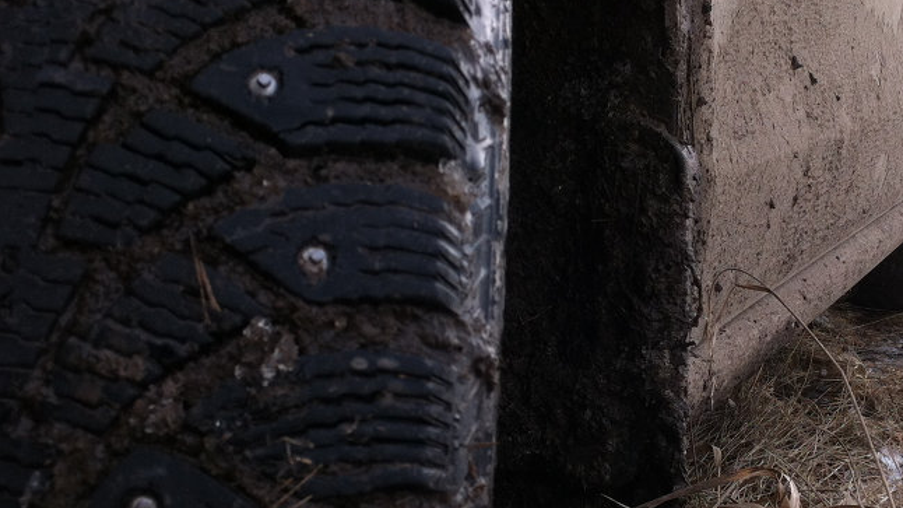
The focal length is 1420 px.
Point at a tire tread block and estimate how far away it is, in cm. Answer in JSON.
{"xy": [348, 90], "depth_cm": 28.3}
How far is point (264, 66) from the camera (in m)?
0.281
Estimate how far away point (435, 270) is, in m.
0.283
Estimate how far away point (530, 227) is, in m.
0.366
